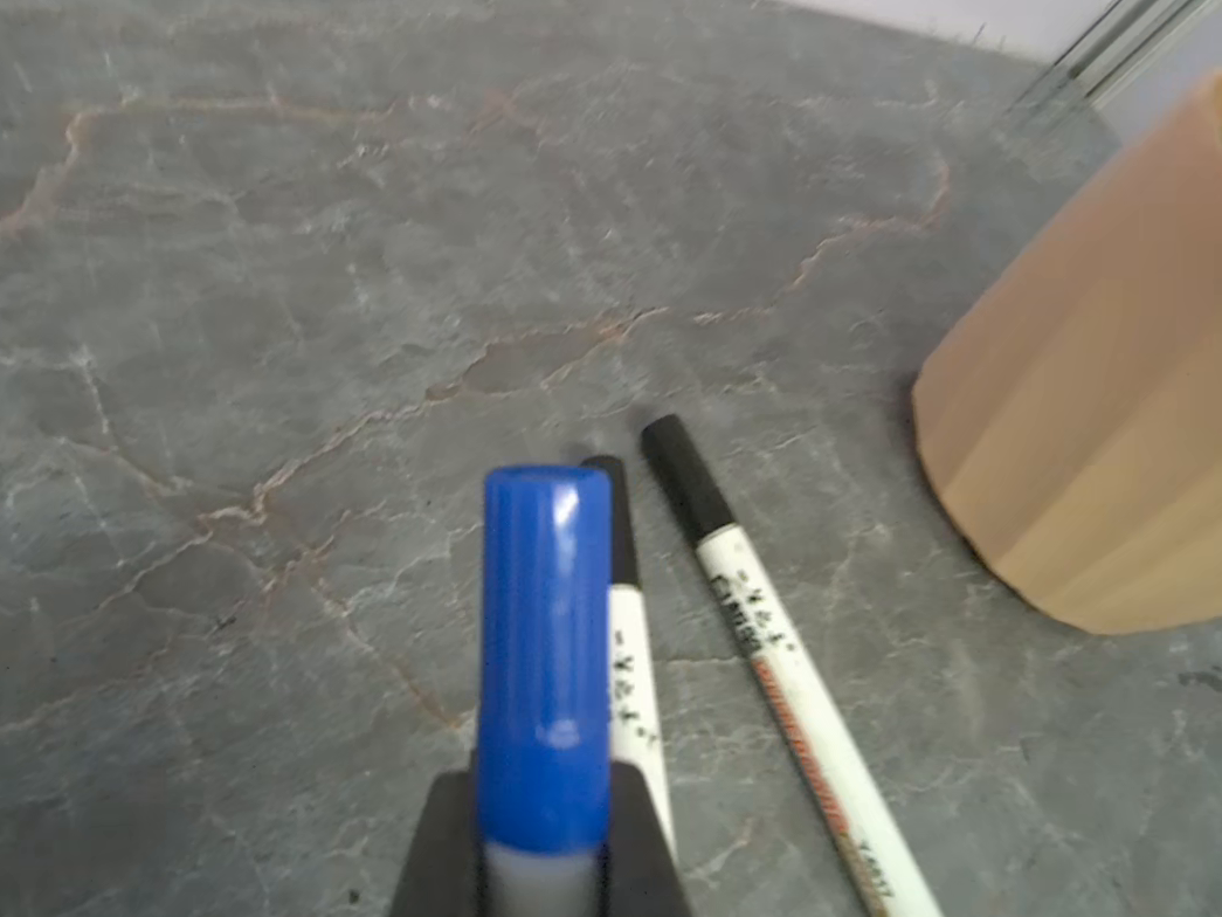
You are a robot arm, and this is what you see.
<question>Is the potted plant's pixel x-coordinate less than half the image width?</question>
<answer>no</answer>
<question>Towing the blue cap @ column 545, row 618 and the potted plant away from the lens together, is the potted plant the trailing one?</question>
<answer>no</answer>
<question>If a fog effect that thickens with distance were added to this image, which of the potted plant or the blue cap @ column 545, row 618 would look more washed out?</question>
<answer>the potted plant</answer>
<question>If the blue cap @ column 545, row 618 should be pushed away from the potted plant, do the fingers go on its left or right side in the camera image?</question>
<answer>right</answer>
